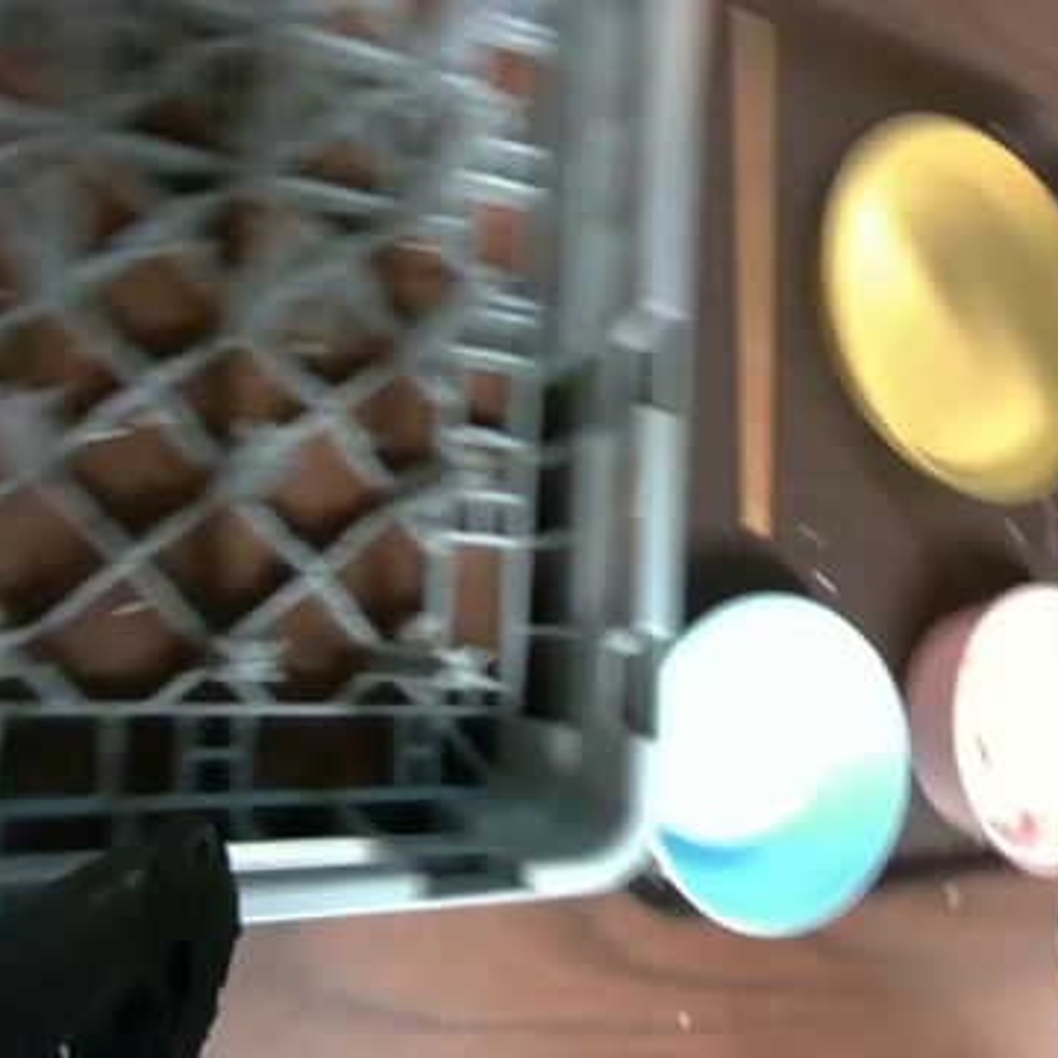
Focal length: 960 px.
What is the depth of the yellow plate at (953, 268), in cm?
46.9
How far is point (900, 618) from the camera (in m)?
0.446
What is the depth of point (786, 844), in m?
0.384
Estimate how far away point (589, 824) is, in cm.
27.4
